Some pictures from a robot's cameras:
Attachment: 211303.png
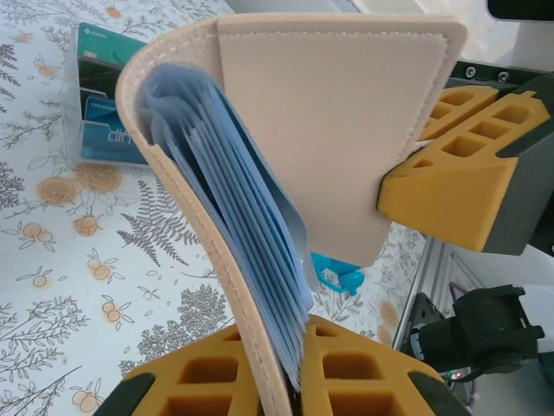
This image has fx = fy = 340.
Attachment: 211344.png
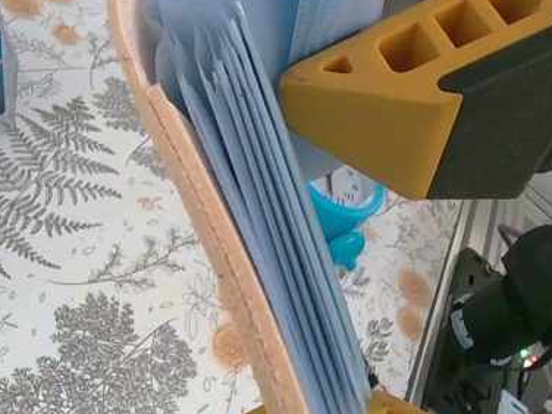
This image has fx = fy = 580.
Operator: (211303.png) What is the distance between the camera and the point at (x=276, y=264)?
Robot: 67mm.
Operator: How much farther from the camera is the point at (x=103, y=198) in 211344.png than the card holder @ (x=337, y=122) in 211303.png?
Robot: 303mm.
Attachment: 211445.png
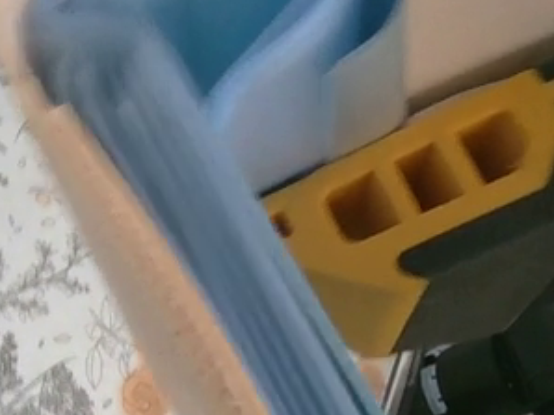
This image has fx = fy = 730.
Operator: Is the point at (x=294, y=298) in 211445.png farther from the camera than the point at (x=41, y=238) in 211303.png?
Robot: No.
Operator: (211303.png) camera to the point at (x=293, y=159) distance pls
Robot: 105mm.
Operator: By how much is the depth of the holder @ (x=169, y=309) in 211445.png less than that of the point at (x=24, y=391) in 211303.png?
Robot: 148mm.
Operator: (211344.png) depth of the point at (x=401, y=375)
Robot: 450mm.
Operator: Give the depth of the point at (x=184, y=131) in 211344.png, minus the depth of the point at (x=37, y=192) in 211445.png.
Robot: -316mm.
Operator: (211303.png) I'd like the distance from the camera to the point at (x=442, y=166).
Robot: 107mm.
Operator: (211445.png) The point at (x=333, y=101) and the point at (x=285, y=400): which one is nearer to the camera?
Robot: The point at (x=285, y=400).
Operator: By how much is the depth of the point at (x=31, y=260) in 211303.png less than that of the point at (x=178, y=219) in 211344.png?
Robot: 169mm.
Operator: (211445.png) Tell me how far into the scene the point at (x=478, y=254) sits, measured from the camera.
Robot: 109mm.
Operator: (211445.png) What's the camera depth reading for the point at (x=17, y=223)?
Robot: 361mm.
